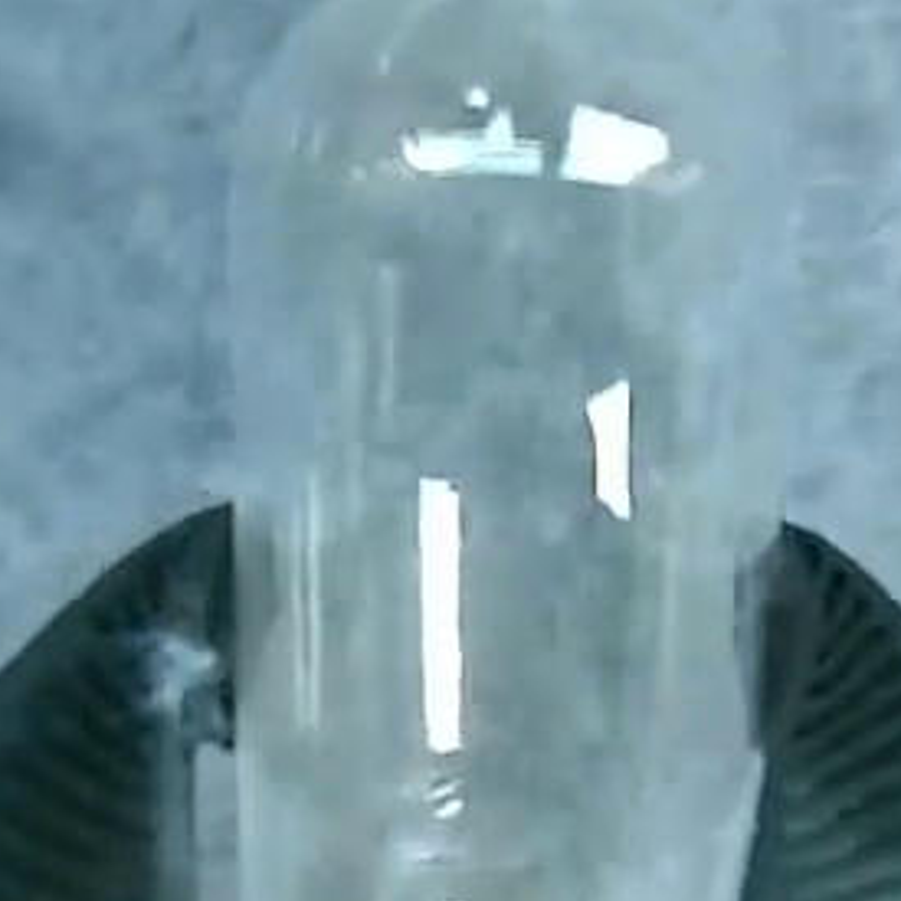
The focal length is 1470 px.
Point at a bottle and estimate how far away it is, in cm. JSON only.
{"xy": [506, 204], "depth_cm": 11.6}
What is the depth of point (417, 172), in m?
0.115
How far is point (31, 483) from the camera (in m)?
0.128
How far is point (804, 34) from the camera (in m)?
0.123
